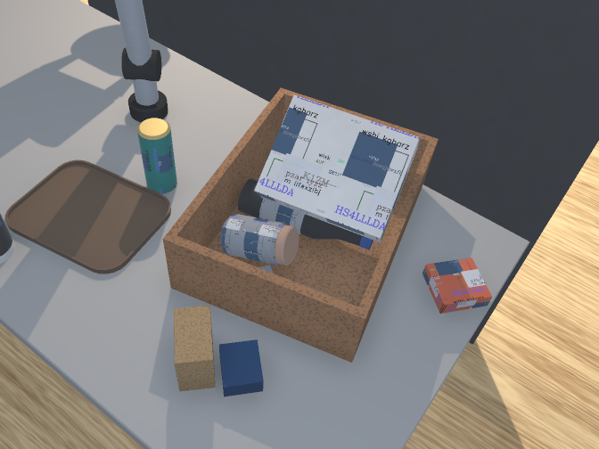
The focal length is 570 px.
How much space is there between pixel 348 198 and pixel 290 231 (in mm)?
102

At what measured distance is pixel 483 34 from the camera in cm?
107.3

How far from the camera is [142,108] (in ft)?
3.648

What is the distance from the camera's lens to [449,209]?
1045mm

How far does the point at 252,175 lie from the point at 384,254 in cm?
32.6

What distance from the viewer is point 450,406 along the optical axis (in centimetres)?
151.1

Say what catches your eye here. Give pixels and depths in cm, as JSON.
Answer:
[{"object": "can", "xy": [158, 155], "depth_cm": 94.2}, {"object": "box", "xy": [193, 348], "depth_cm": 73.5}]

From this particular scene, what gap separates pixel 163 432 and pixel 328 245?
393 millimetres

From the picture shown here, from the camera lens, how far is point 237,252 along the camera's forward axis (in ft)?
2.928

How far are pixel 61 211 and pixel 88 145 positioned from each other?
171mm

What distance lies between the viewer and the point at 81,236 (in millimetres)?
937

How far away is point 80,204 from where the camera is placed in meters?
0.982

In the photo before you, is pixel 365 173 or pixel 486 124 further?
pixel 486 124

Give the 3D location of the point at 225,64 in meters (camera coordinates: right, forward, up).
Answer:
(-0.202, 1.574, 0.440)

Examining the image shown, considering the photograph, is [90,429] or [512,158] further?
[90,429]

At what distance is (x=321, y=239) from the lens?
972mm

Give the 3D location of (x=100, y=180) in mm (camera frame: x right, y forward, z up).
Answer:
(-354, 1022, 78)

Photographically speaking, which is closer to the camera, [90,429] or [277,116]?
[277,116]
